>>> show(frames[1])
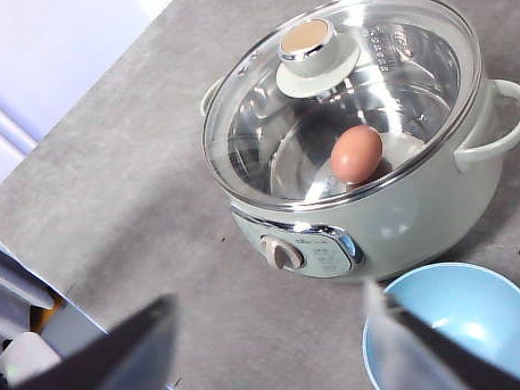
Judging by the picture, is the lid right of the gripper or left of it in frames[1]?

right

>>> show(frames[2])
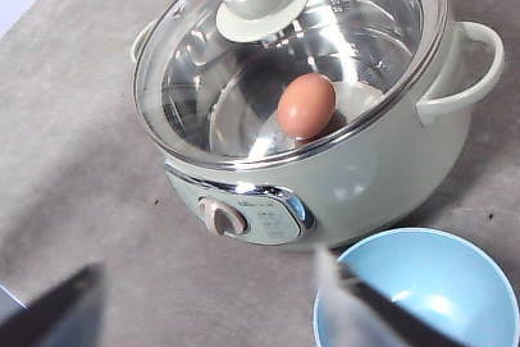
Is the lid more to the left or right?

right

